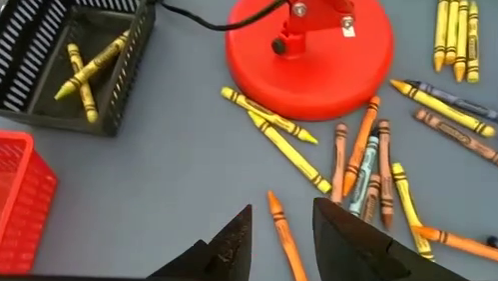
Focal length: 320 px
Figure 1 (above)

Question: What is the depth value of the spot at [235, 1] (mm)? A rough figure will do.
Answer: approximately 326 mm

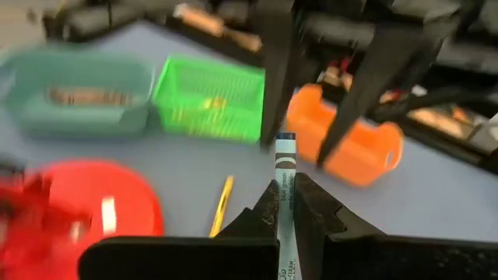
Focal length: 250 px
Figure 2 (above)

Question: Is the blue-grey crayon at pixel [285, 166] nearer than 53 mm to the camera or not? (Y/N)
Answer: N

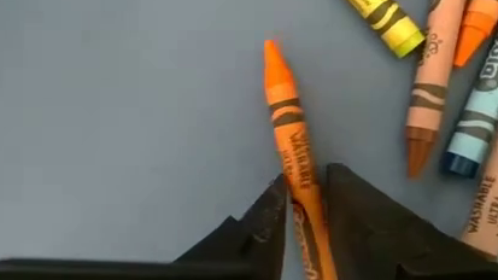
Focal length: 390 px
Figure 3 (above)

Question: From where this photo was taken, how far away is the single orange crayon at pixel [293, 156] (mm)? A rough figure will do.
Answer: approximately 104 mm

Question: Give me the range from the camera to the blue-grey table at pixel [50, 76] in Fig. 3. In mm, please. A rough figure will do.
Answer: approximately 119 mm

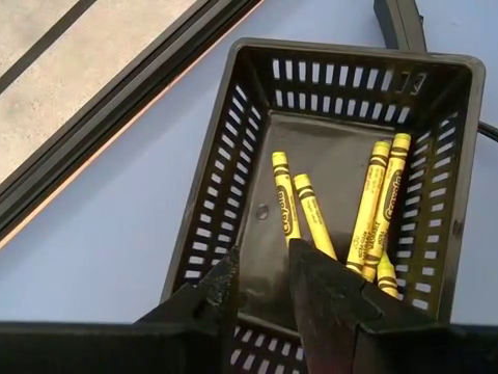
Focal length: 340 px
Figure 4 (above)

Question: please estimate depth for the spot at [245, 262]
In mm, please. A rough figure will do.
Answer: approximately 82 mm

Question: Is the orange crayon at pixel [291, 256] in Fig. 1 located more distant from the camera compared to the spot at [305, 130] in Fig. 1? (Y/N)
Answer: N

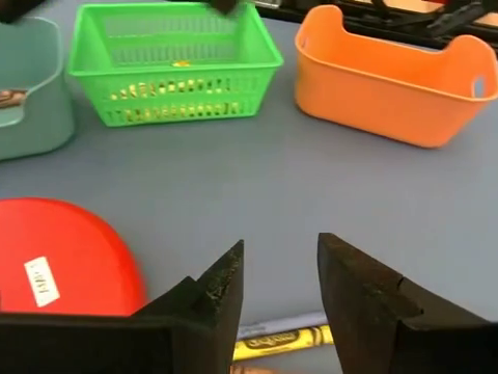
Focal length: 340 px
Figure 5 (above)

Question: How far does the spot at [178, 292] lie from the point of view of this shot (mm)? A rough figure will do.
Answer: approximately 66 mm

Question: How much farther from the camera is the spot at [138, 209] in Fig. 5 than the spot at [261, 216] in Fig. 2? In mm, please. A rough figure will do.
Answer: 153 mm

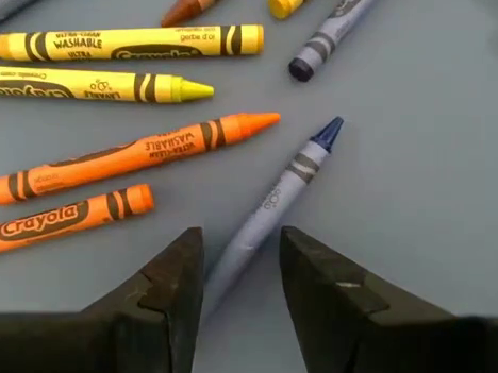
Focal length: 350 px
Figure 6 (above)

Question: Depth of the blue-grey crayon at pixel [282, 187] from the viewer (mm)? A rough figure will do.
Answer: approximately 108 mm

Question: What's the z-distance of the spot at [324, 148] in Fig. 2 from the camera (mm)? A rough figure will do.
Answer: approximately 134 mm

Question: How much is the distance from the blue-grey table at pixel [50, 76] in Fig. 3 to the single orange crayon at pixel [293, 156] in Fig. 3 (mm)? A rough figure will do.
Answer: approximately 78 mm

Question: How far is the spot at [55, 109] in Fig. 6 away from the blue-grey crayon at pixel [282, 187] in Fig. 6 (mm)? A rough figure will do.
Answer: approximately 77 mm

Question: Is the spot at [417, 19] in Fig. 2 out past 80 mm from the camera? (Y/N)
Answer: Y

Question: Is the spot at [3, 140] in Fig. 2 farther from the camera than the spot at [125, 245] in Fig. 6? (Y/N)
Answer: Y

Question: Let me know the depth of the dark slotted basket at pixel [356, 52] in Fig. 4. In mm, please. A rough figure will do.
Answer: approximately 154 mm

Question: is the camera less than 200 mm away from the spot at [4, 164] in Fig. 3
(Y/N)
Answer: Y

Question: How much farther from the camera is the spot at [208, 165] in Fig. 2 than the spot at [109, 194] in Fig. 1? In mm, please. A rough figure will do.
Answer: 56 mm

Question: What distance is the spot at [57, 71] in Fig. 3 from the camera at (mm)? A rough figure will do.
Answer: approximately 119 mm

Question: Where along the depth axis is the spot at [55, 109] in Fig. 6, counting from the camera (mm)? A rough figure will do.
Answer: approximately 105 mm

